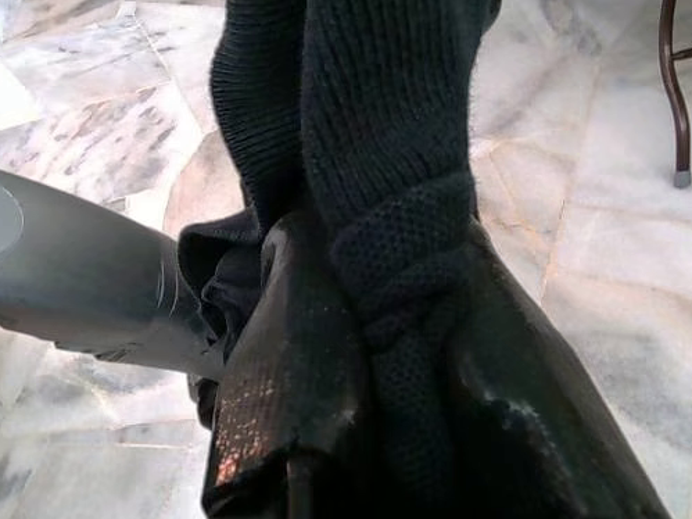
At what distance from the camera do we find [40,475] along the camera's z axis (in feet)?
2.874

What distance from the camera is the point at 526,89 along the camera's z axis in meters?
1.187

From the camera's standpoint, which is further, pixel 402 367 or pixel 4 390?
pixel 4 390

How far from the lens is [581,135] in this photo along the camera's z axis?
110.8cm

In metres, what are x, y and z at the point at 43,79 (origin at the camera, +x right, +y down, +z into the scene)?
(-0.757, -0.450, 1.343)

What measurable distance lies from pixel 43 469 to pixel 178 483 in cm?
23.6

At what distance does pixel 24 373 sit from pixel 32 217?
0.843 meters

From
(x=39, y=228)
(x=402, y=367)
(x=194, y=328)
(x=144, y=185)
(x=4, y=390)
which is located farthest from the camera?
(x=144, y=185)

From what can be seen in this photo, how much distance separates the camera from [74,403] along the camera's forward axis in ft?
3.039

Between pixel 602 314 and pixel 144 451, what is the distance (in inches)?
30.39

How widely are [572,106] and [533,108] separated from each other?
0.248ft

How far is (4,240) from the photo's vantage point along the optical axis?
25.2cm

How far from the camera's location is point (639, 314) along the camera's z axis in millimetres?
919

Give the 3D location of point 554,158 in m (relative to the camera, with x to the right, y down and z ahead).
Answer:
(0.397, -0.193, 1.087)

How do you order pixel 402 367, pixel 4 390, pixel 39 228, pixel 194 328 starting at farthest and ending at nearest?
pixel 4 390 → pixel 194 328 → pixel 39 228 → pixel 402 367

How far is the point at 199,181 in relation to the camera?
1135 millimetres

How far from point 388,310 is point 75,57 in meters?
1.571

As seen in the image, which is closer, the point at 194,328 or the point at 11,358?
the point at 194,328

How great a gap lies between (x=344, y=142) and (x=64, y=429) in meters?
1.011

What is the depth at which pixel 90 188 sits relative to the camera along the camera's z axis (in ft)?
3.788

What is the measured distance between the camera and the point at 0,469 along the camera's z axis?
2.908 feet

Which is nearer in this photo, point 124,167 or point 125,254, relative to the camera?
point 125,254

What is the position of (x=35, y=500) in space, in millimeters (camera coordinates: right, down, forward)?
(-496, 385, 859)
